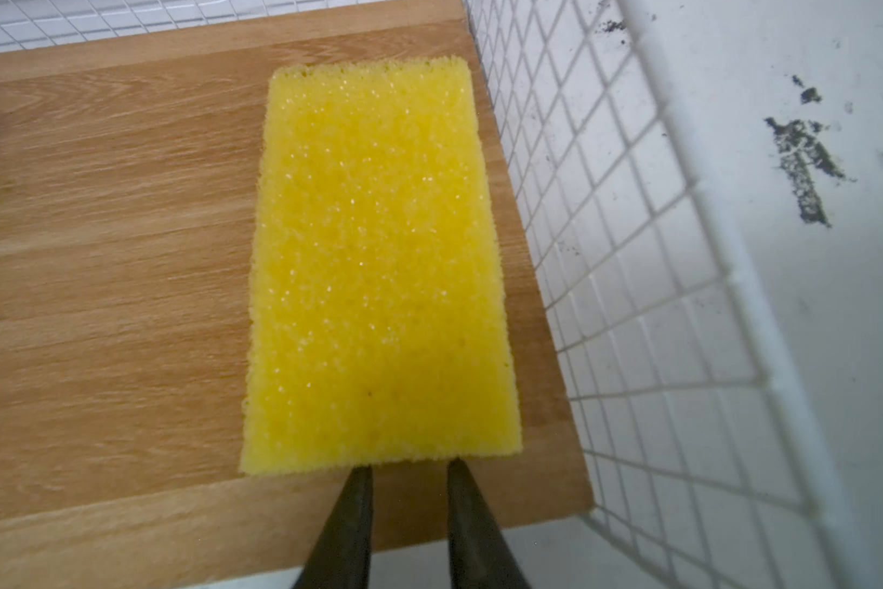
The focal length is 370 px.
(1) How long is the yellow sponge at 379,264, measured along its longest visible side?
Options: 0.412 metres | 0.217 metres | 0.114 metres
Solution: 0.114 metres
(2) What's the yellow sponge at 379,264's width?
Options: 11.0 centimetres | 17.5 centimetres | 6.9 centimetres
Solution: 6.9 centimetres
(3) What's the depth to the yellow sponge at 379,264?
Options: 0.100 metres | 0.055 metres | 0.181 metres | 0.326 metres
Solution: 0.100 metres
